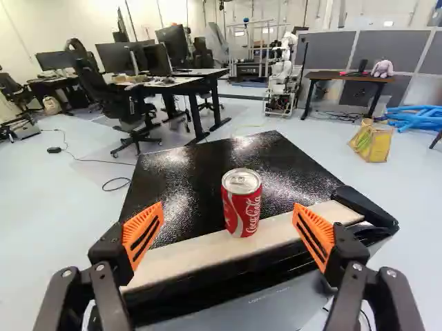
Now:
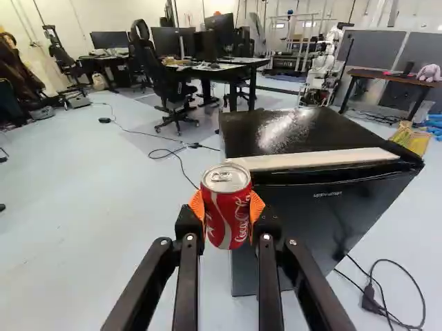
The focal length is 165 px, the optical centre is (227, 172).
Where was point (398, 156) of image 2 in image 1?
[361, 216]
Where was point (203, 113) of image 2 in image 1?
[168, 129]
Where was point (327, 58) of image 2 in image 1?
[285, 63]
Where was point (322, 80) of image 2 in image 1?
[282, 85]
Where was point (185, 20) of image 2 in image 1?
[143, 32]
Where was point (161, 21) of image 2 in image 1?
[115, 35]
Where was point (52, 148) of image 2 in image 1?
out of view
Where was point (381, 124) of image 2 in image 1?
[344, 122]
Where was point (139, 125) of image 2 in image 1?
[94, 151]
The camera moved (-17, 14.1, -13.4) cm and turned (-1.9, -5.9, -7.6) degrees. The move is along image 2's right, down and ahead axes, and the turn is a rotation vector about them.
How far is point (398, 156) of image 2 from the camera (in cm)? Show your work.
In image 1: (361, 216)
Lens distortion: too large to triangulate
Depth by eye ≈ 40.1 cm
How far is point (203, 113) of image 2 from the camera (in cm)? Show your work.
In image 1: (168, 129)
Lens distortion: small
With the camera's turn undone = (168, 129) rotated by (1.9, 5.9, 7.6) degrees = (192, 118)
Disparity in x = 192 - 203 = -11 px
Pixels from centre = 192 - 227 = -35 px
Depth = (focal length * move right - pixels from centre * move ahead) / disparity = (165 * (-17) - (-35) * (-13.4)) / (-11) = (-2805 - 469) / (-11) = -3274 / (-11) = 297.6 cm
